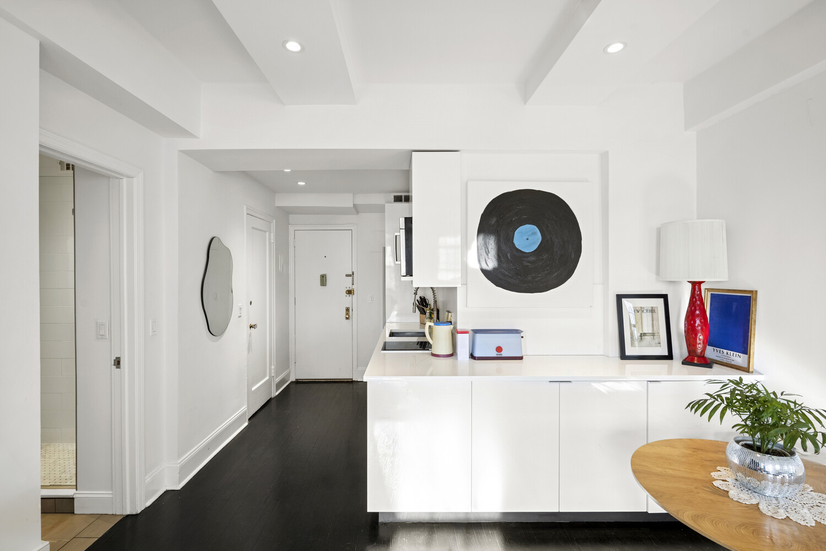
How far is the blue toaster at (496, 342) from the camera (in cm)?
241.8
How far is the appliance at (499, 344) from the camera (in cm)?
241.8
